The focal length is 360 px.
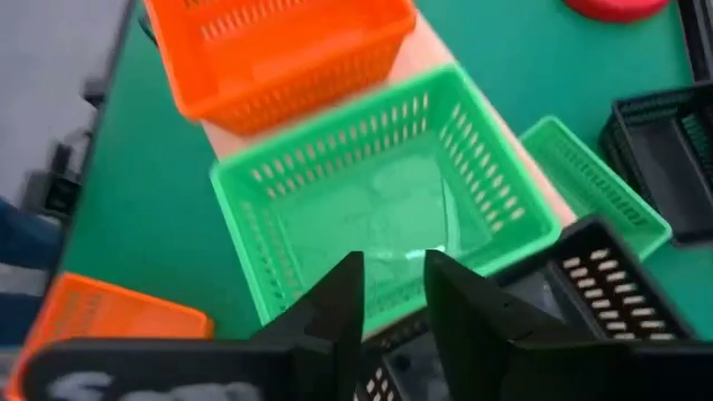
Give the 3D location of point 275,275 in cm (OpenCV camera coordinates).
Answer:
(-4.7, 4.2, 20.7)

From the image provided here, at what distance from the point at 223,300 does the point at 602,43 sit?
1.765ft

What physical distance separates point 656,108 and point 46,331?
65.3cm

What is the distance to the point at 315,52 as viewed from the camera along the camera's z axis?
286mm

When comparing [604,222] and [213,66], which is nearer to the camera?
[604,222]

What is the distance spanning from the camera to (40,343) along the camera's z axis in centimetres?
33.3

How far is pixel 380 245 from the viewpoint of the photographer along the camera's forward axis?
0.240 meters

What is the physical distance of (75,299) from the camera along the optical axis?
355 millimetres

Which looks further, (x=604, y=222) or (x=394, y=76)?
(x=394, y=76)

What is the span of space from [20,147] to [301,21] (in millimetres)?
1729

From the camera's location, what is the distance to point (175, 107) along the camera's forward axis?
45.3 centimetres

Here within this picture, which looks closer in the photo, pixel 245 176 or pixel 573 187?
pixel 245 176

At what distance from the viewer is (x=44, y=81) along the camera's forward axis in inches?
59.78

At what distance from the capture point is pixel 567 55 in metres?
0.437

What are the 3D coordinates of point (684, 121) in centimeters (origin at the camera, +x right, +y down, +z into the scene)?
(36.0, -9.0, 39.2)

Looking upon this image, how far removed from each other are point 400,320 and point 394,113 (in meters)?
0.127

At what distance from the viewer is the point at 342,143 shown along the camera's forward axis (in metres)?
0.237

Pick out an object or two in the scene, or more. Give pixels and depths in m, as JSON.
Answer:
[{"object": "green basket", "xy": [383, 212], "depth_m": 0.247}, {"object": "black basket", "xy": [579, 295], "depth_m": 0.220}]
